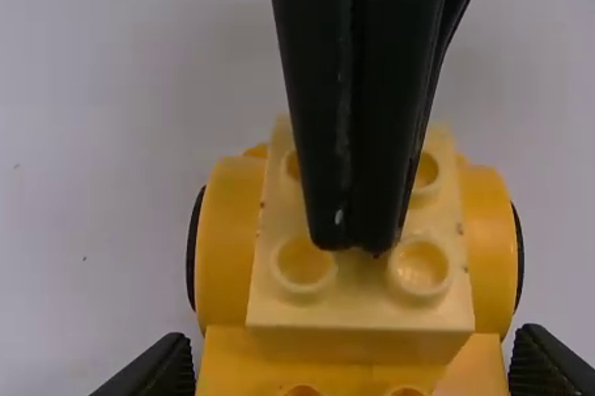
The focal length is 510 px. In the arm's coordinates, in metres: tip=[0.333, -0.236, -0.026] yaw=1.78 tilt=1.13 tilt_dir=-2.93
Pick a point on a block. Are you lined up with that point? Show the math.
Block: at (358, 313)
Going straight down, the gripper lands at: (352, 358)
Error right in the picture ≈ 0.002 m
Error up in the picture ≈ -0.001 m
Picture right, in the arm's axes = (cos(yaw), sin(yaw)) = (cos(1.78), sin(1.78)) = (-0.208, 0.978)
Picture up, in the arm's axes = (-sin(yaw), cos(yaw)) = (-0.978, -0.208)
Move = error right * picture right + error up * picture up = 0.002 * (-0.208, 0.978) + (-0.001) * (-0.978, -0.208) = (0.001, 0.002) m
New position = tip + move = (0.333, -0.236) + (0.001, 0.002) = (0.334, -0.234) m
Length of the move = sqrt(0.001^2 + 0.002^2) = 0.002 m
Lined up (within 0.02 m)? 0.002 < 0.02, so yes
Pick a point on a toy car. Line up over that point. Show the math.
Toy car: at (230, 260)
Going straight down, the gripper lands at: (352, 358)
Error right in the picture ≈ -0.020 m
Error up in the picture ≈ 0.010 m
Picture right, in the arm's axes = (cos(yaw), sin(yaw)) = (cos(1.78), sin(1.78)) = (-0.208, 0.978)
Picture up, in the arm's axes = (-sin(yaw), cos(yaw)) = (-0.978, -0.208)
Move = error right * picture right + error up * picture up = -0.020 * (-0.208, 0.978) + 0.010 * (-0.978, -0.208) = (-0.006, -0.022) m
New position = tip + move = (0.333, -0.236) + (-0.006, -0.022) = (0.327, -0.258) m
Length of the move = sqrt((-0.006)^2 + (-0.022)^2) = 0.023 m
Lined up to begin with (within 0.02 m)? 0.023 >= 0.02, so no
